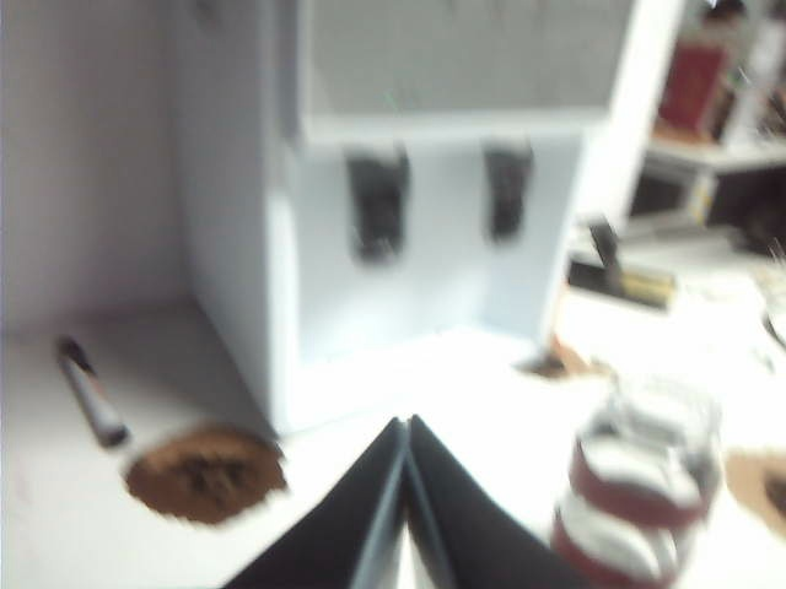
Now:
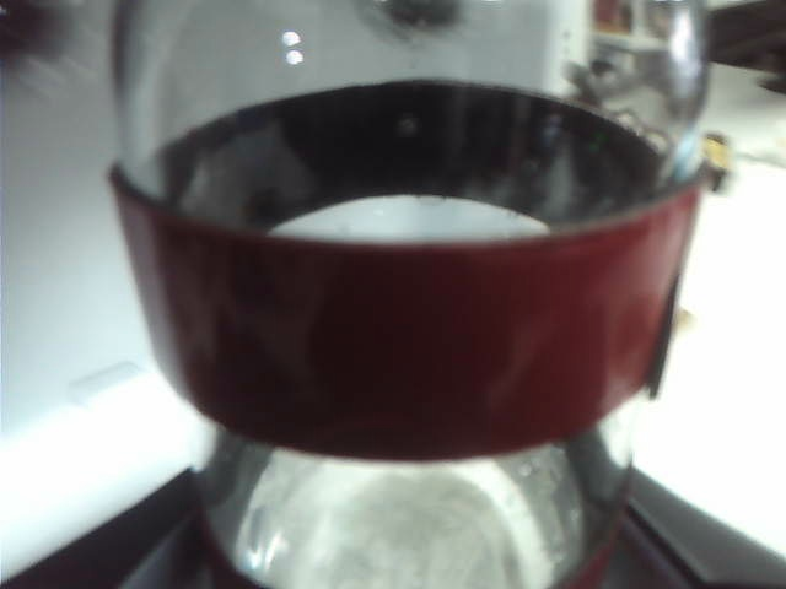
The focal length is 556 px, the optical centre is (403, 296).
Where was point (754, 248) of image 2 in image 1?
[672, 343]
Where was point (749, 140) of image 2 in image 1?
[693, 279]
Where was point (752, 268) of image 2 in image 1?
[667, 353]
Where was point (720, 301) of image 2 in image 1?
[643, 367]
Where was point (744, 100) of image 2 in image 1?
[705, 249]
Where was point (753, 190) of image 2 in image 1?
[684, 310]
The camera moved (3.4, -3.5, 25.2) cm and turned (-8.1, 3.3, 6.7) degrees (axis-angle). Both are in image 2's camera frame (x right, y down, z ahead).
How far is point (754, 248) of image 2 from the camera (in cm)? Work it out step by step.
In image 1: (672, 343)
Lens distortion: small
Without the rotation = (672, 343) rotated by (8.1, -3.3, -6.7) degrees = (633, 235)
Shift in x = 633 - 754 = -121 px
Pixels from centre = 633 - 403 = 230 px
Depth = (focal length * move right - pixels from centre * move ahead) / shift = (556 * 3.4 - 230 * 25.2) / (-121) = (1890.4 - 5796) / (-121) = -3905.6 / (-121) = 32.3 cm
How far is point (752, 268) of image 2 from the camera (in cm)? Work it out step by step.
In image 1: (667, 353)
Lens distortion: small
Without the rotation = (667, 353) rotated by (8.1, -3.3, -6.7) degrees = (629, 245)
Shift in x = 629 - 752 = -123 px
Pixels from centre = 629 - 403 = 226 px
Depth = (focal length * move right - pixels from centre * move ahead) / shift = (556 * 3.4 - 226 * 25.2) / (-123) = (1890.4 - 5695.2) / (-123) = -3804.8 / (-123) = 30.9 cm
